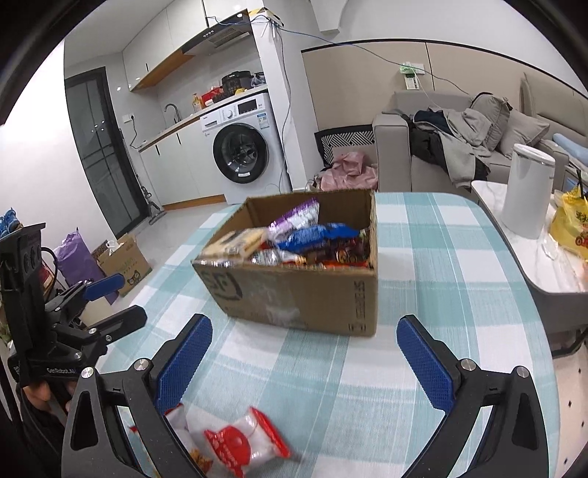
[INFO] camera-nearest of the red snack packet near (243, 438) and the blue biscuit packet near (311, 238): red snack packet
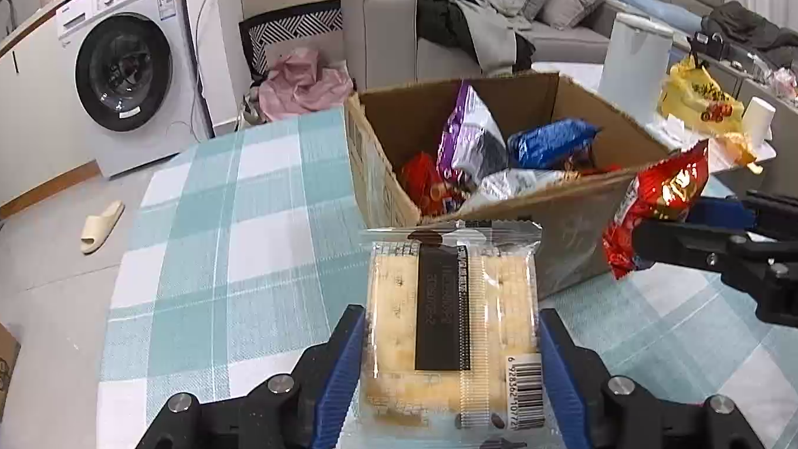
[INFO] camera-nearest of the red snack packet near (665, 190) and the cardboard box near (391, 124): red snack packet
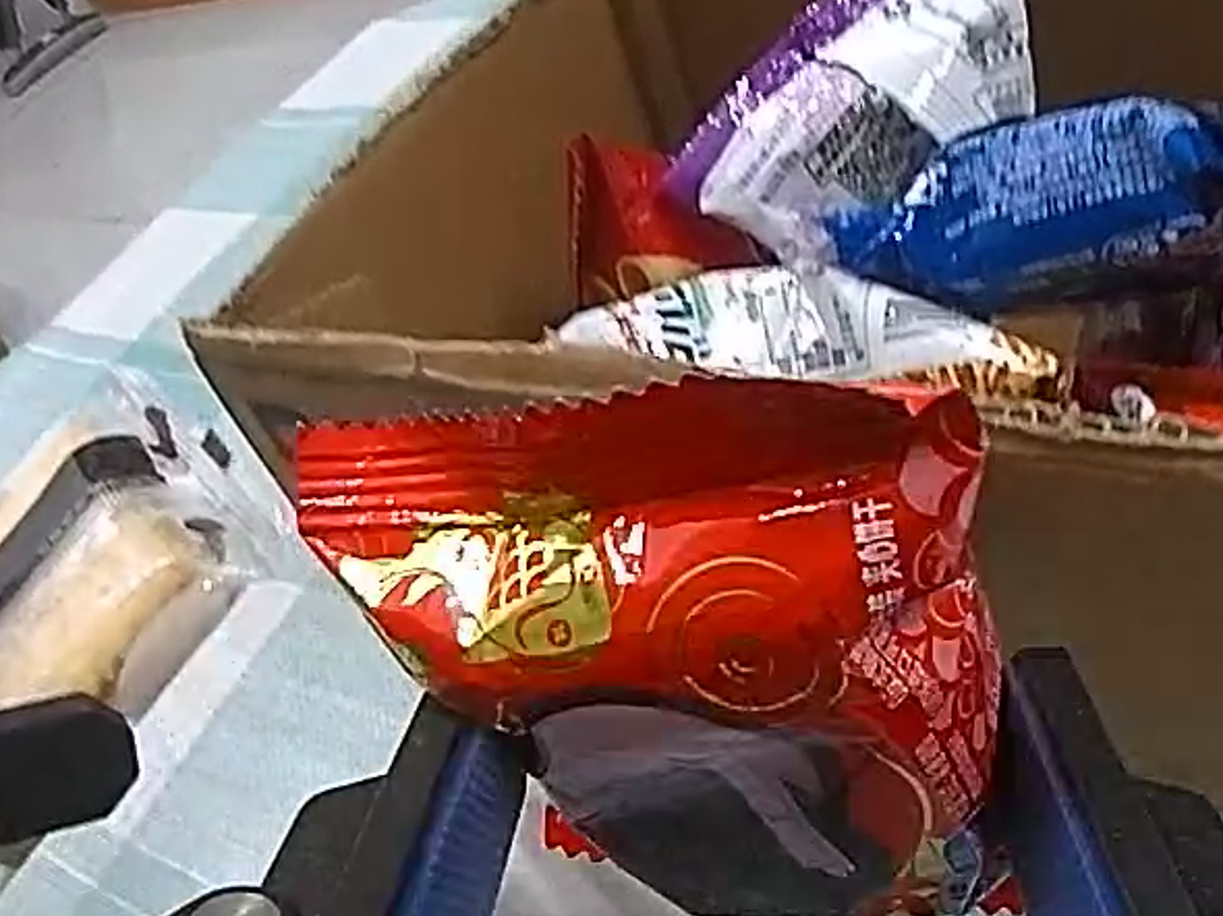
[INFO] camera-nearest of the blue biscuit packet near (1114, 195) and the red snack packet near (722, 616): red snack packet
